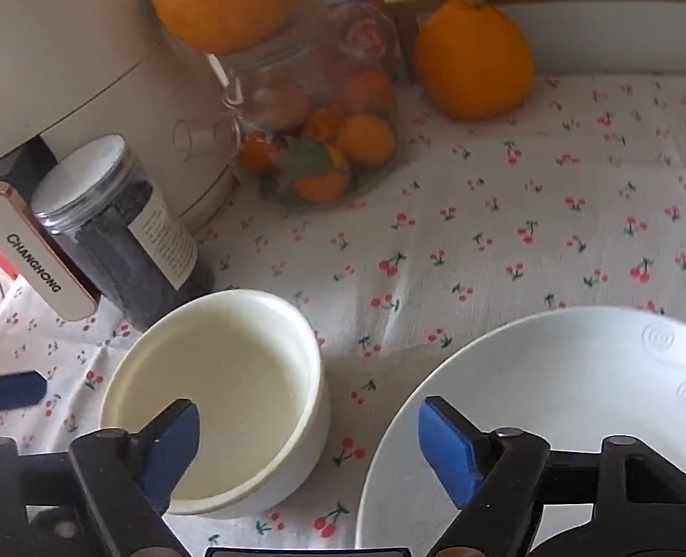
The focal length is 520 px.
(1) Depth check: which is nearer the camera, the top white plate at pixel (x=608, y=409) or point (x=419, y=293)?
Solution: The top white plate at pixel (x=608, y=409)
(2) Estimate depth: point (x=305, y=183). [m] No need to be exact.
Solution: ~0.35 m
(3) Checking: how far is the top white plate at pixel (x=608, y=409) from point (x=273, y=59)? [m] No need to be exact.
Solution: ~0.27 m
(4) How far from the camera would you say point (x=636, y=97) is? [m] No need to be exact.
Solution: ~0.36 m
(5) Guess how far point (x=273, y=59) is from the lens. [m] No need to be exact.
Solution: ~0.31 m
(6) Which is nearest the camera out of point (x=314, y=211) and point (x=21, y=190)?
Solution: Point (x=21, y=190)
